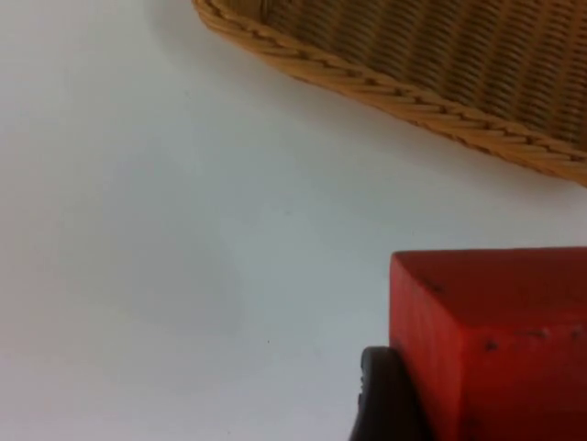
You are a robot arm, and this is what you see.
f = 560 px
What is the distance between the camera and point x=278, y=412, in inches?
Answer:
12.4 in
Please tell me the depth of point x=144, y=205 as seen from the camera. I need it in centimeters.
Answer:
32.7 cm
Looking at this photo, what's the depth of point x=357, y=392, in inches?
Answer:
3.7 in
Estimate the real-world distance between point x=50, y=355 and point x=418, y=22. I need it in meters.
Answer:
0.291 m
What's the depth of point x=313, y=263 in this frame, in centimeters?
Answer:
33.1 cm
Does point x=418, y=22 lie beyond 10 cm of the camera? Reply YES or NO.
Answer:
YES
